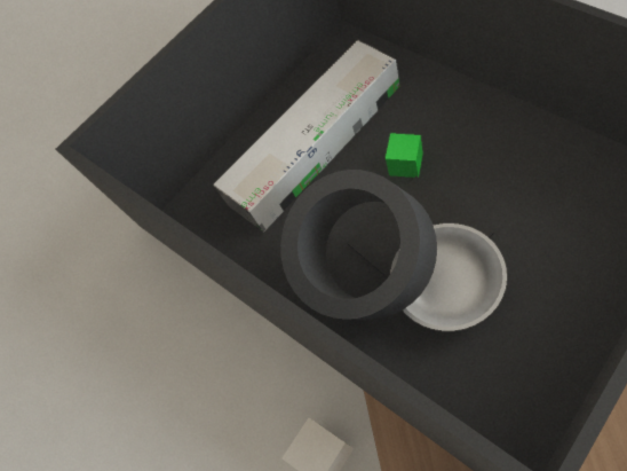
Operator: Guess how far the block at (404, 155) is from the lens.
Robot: 19 inches
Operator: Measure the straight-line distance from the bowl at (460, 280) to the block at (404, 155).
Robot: 5 inches
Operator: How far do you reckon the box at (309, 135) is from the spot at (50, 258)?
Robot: 10 inches
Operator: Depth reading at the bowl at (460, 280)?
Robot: 17 inches
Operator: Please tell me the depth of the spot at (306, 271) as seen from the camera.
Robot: 16 inches
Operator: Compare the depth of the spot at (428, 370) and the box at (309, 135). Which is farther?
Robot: The box at (309, 135)
